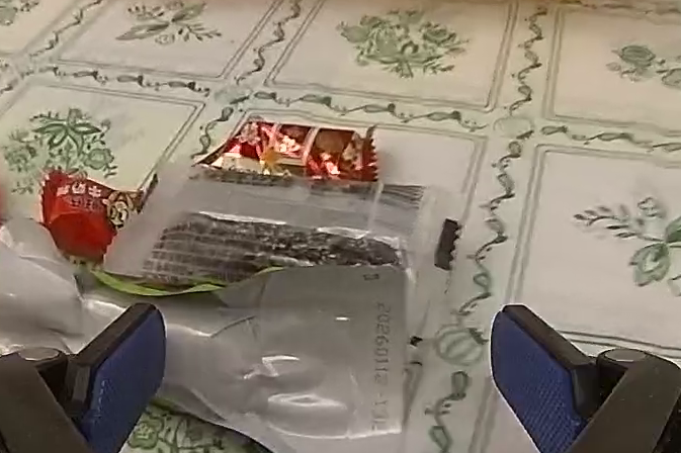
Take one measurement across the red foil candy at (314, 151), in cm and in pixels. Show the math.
Actual size ≈ 4.6 cm
Opposite edges: (223, 143), (377, 158)
Size in the image = sqrt((377 - 223)^2 + (158 - 143)^2) = 155 px
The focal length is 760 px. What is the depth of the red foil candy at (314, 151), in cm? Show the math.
Depth = focal length * actual size / size in the image = 760 * 4.6 / 155 = 22.6 cm
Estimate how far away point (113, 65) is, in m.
0.298
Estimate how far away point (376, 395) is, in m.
0.168
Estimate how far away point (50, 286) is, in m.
0.175
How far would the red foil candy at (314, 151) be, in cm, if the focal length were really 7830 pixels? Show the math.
Depth = focal length * actual size / size in the image = 7830 * 4.6 / 155 = 232.4 cm
